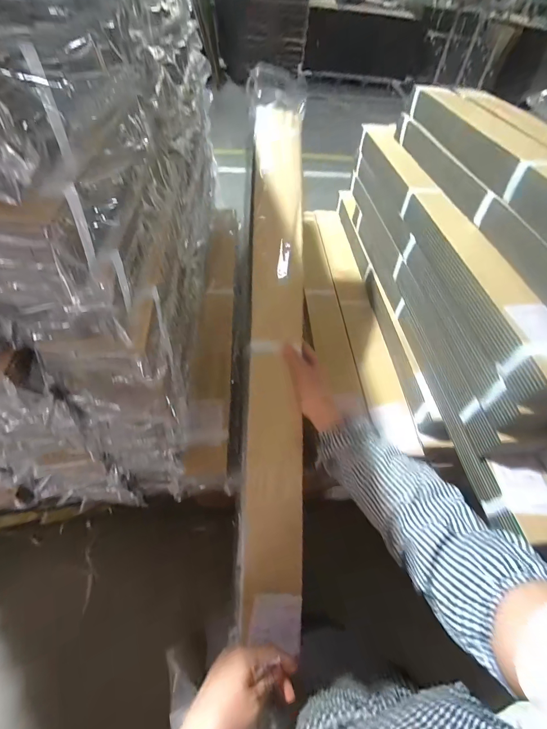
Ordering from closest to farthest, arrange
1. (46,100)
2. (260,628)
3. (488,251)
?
(46,100) → (260,628) → (488,251)

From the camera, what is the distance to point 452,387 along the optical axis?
0.589 meters

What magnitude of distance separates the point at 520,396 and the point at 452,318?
0.634 feet

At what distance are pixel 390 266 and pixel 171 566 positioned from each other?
1451 mm

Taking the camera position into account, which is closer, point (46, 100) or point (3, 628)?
point (46, 100)

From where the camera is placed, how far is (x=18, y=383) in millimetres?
288

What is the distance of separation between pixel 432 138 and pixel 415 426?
66.3 cm

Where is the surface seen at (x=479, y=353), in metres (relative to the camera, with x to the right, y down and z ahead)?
(0.333, -0.018, 0.517)

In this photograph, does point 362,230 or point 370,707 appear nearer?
point 370,707

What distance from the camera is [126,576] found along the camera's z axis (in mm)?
1326

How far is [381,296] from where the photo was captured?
87.3 cm

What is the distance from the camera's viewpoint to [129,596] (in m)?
1.315

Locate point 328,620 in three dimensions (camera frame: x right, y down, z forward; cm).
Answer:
(13.7, 63.9, 79.8)

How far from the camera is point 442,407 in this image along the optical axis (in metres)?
0.626

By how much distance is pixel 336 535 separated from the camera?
86.2 cm

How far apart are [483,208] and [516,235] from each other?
0.305 ft

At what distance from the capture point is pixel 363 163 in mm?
1006

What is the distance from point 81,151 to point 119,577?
5.121 ft

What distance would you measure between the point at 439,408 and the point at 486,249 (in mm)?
305

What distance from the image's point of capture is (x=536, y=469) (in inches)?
20.62

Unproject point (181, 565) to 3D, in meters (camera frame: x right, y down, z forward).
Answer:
(-0.397, 0.868, 1.382)

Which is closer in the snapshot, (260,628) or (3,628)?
(260,628)

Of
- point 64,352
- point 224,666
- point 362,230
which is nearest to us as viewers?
point 64,352
